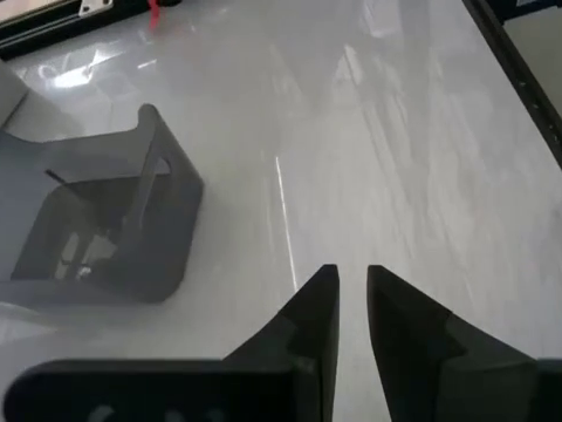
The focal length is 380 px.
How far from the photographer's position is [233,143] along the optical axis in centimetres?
36.4

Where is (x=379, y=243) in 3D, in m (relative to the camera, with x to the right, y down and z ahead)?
(0.073, 0.024, 0.274)

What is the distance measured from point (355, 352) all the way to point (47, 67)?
0.539 m

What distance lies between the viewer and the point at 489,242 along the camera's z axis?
0.817ft

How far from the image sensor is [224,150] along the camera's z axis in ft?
1.193

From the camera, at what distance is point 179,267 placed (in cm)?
31.3

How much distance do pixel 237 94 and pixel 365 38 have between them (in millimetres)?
142

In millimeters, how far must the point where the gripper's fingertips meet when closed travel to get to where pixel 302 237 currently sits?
189

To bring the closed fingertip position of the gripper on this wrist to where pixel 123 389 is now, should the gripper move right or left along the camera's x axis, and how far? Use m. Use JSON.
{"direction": "left", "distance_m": 0.036}

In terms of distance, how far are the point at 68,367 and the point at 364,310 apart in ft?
0.782

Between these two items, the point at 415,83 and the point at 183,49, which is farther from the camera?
the point at 183,49

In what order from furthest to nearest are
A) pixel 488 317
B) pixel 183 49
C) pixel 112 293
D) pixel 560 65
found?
pixel 560 65 > pixel 183 49 > pixel 112 293 > pixel 488 317

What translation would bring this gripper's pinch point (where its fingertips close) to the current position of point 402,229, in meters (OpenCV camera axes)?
(0.069, -0.007, 0.166)

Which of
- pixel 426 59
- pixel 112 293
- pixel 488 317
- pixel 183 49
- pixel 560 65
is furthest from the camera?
pixel 560 65

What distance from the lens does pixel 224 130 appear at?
1.234ft

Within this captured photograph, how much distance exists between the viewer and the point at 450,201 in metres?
0.271

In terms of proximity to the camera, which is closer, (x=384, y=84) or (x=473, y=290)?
(x=473, y=290)

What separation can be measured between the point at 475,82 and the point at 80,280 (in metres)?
0.341

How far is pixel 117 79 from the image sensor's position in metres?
0.472

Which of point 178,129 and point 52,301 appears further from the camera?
point 178,129

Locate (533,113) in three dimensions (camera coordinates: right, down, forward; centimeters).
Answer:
(19.9, -7.8, 28.1)

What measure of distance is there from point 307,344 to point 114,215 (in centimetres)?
34.3

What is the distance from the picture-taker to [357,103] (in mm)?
341

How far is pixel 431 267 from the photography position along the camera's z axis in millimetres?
254

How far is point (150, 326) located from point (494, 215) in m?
0.271

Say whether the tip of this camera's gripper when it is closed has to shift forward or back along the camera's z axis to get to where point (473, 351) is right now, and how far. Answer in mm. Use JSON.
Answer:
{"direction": "back", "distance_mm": 51}

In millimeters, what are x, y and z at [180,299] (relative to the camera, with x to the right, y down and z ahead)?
(-78, 69, 305)
